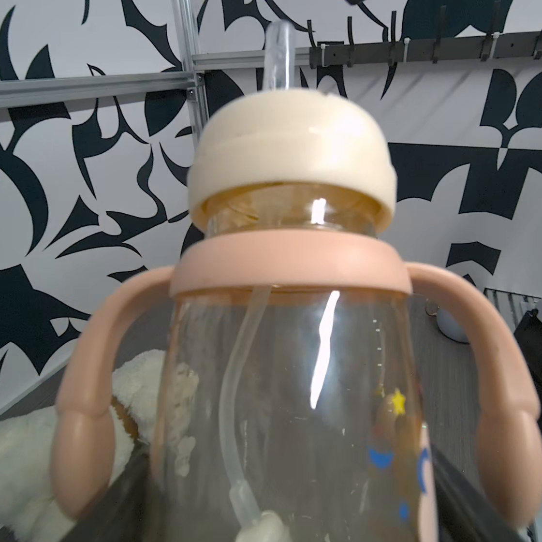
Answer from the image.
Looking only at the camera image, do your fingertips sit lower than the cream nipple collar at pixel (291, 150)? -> yes
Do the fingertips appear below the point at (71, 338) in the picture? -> yes
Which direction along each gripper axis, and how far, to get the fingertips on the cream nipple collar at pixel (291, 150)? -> 0.001 m right / 0.080 m up / 0.009 m forward
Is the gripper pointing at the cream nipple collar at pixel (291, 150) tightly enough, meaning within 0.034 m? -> no
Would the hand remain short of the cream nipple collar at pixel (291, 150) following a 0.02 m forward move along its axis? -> no
